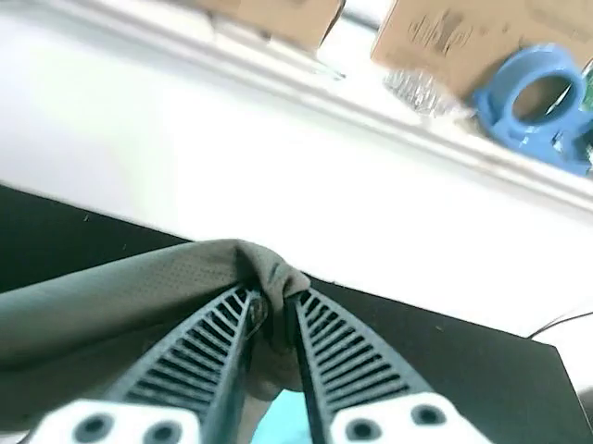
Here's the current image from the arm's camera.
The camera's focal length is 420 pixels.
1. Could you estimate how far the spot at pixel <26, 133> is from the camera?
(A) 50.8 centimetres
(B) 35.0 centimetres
A
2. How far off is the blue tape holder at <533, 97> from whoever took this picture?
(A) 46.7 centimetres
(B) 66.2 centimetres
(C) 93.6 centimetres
A
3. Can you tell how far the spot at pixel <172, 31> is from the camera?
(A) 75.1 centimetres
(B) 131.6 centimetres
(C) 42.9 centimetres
C
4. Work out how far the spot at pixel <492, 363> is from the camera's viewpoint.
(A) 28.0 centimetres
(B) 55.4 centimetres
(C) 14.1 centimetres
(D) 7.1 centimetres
B
